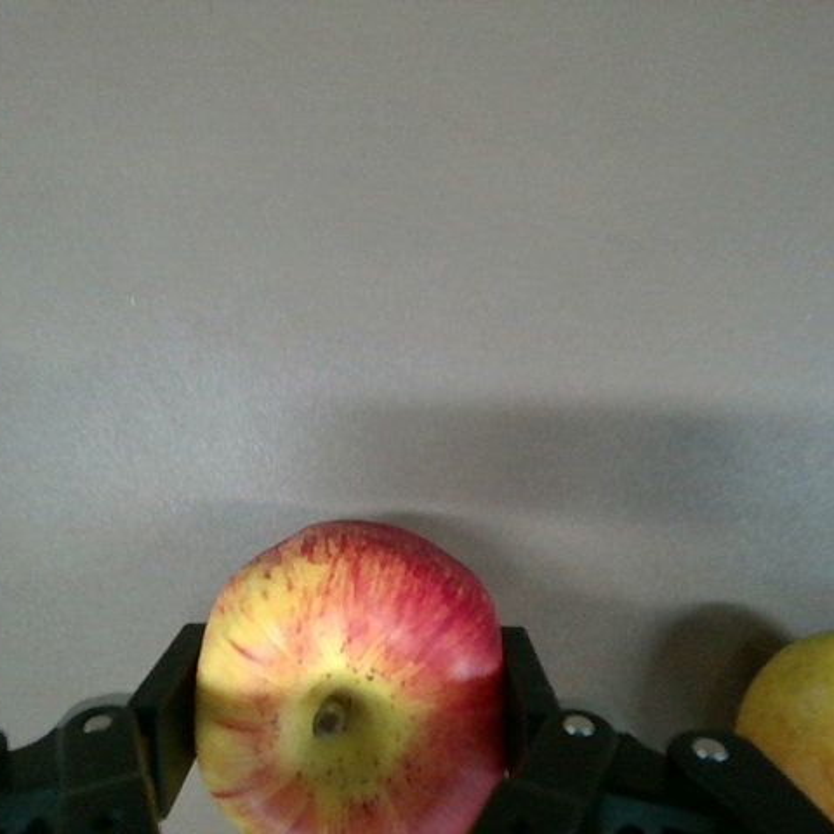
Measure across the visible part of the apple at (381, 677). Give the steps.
True span ≈ 6.0 cm
Opposite edges: (197, 677), (501, 677)
Span in the image = 501 - 197 = 304 px
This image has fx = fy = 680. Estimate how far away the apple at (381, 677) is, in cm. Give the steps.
Depth = focal length × true span / span in the image = 680 × 6.0 / 304 = 13.4 cm
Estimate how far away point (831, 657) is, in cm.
15.8
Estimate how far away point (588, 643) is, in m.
0.193
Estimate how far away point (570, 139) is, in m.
0.199
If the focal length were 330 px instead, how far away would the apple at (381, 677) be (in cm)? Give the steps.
Depth = focal length × true span / span in the image = 330 × 6.0 / 304 = 6.5 cm
